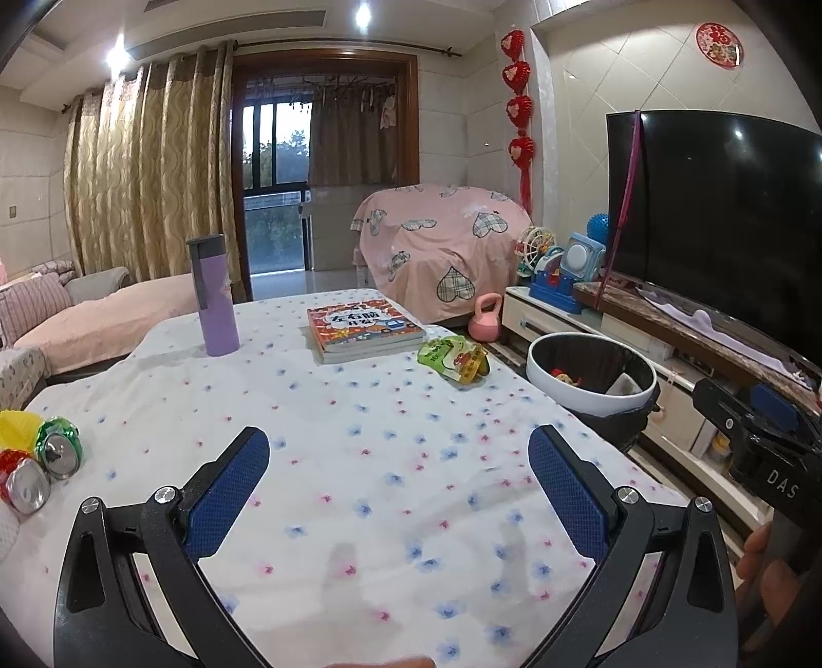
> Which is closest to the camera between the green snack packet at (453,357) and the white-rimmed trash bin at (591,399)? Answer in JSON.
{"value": "white-rimmed trash bin"}
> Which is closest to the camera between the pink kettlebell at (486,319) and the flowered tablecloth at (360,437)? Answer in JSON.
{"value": "flowered tablecloth"}
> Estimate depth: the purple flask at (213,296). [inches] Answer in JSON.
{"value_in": 17.2}
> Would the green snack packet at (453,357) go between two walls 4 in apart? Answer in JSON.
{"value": true}
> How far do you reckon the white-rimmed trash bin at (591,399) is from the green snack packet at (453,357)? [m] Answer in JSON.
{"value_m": 0.191}
